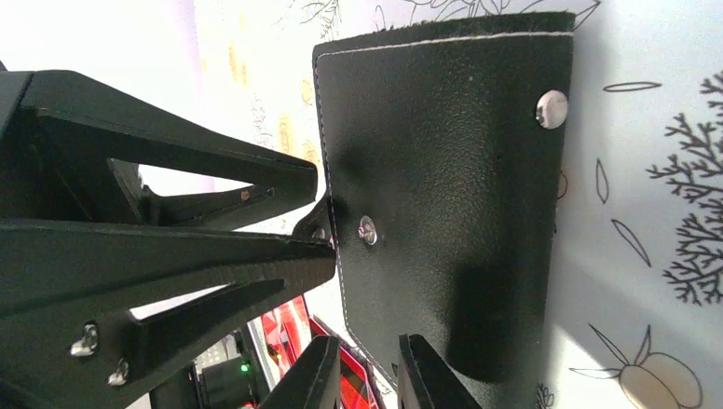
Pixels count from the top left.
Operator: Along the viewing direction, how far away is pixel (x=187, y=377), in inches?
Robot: Looking through the camera, pixel (x=187, y=377) is about 18.6 inches away.
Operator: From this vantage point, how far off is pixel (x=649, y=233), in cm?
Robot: Pixel (x=649, y=233) is at a depth of 6.8 centimetres.
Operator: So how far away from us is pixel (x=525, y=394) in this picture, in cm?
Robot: In camera coordinates, pixel (x=525, y=394) has a depth of 9.2 centimetres.
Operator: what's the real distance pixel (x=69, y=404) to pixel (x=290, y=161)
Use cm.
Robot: In the real scene, pixel (x=69, y=404) and pixel (x=290, y=161) are separated by 8.8 centimetres, point to point.
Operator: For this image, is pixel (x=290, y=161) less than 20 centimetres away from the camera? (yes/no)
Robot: Yes
